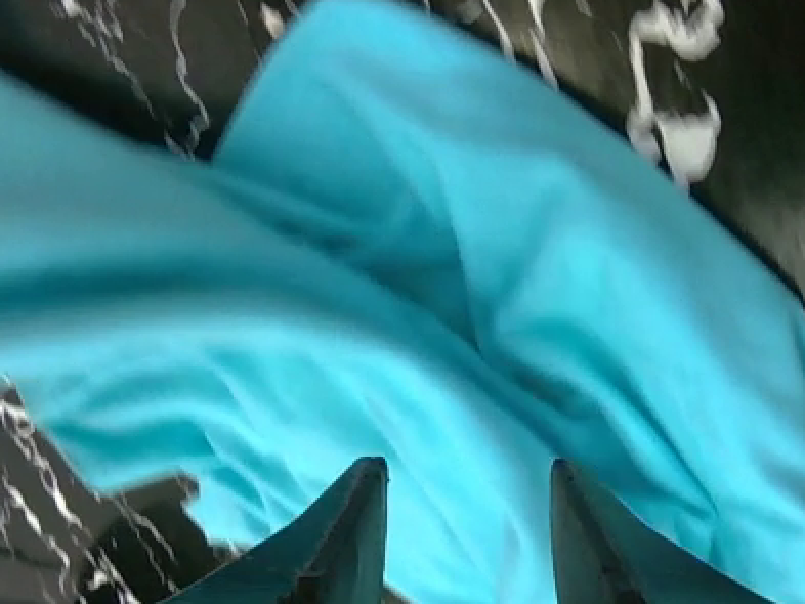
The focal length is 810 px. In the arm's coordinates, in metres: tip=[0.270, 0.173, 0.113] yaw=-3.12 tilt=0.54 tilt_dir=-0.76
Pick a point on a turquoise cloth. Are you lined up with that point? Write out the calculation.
Turquoise cloth: pixel (418, 269)
Going straight down, the gripper lands at: (593, 307)
Gap right in the image: about -0.056 m
Gap up in the image: about 0.000 m
Image right, in the arm's axes = (cos(yaw), sin(yaw)) = (cos(-3.12), sin(-3.12)) = (-1.000, -0.022)
Image up, in the arm's axes = (-sin(yaw), cos(yaw)) = (0.022, -1.000)
Move = gap right * image right + gap up * image up = -0.056 * (-1.000, -0.022) + 0.000 * (0.022, -1.000) = (0.056, 0.001) m
Goal = tip + move = (0.270, 0.173) + (0.056, 0.001) = (0.326, 0.174) m
Distance to move = sqrt(0.056^2 + 0.001^2) = 0.056 m
Lined up (within 0.02 m)? 0.056 >= 0.02, so no
